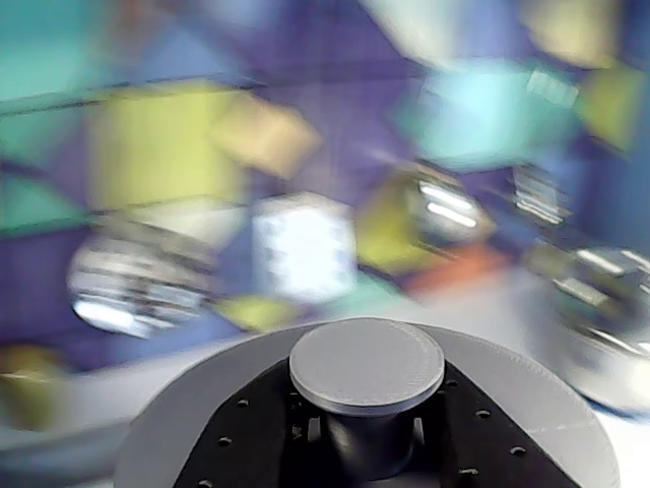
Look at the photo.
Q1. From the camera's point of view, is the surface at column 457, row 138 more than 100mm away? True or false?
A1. True

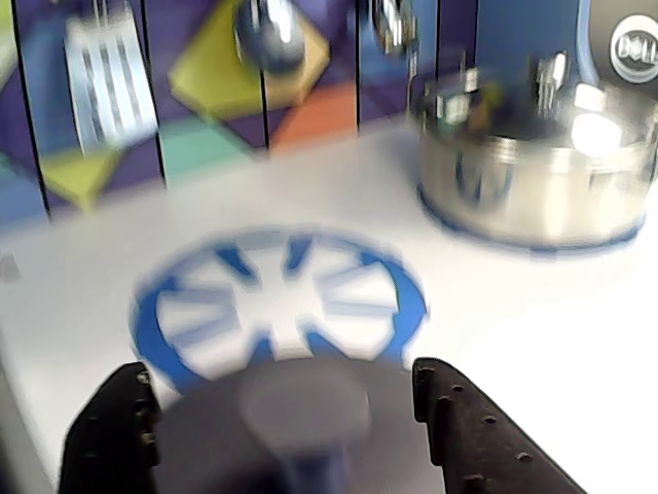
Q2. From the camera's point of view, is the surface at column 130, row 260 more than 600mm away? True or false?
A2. False

